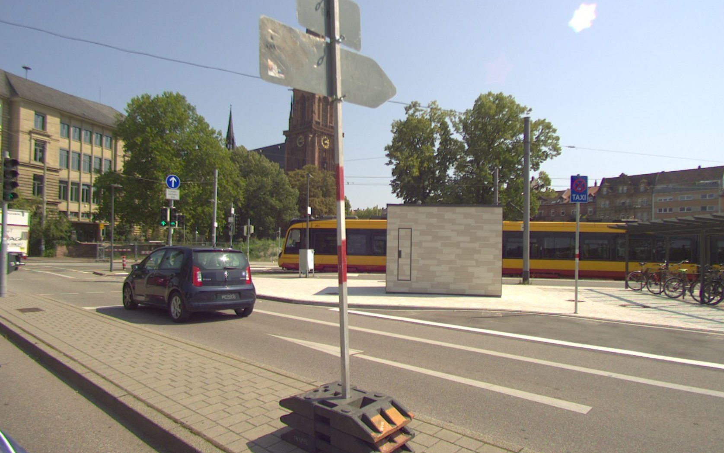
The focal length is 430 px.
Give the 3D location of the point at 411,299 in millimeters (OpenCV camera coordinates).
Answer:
(1526, 2178, 13177)

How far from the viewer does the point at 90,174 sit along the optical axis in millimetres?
64708

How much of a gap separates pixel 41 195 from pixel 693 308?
69.4 metres

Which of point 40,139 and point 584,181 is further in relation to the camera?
point 40,139

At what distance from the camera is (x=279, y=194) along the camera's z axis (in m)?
65.1

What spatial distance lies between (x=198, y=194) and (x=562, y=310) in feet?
164

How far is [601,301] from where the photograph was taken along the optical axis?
1405 centimetres

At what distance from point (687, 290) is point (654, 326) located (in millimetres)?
7092

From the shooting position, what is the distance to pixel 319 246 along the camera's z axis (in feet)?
92.8

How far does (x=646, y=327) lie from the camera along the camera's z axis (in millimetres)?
8872

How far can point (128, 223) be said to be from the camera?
2328 inches

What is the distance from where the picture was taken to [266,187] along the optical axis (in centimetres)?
6179

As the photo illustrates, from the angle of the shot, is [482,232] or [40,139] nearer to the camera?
[482,232]

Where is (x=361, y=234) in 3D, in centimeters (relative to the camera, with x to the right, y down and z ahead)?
(-3, 45, 2580)

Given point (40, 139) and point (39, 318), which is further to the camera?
point (40, 139)

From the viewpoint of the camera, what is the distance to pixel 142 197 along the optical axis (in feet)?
172

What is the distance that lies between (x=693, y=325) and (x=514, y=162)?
43641mm

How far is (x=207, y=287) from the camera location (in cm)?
749

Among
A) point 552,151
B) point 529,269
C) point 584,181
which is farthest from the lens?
point 552,151

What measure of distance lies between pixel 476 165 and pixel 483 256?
1748 inches

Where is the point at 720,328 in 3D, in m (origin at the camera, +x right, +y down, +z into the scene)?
(7.24, 2.00, 8.82)

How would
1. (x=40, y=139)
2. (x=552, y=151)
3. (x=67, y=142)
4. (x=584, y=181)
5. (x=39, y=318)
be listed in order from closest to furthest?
(x=39, y=318) < (x=584, y=181) < (x=552, y=151) < (x=40, y=139) < (x=67, y=142)

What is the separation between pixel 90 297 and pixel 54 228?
4204cm
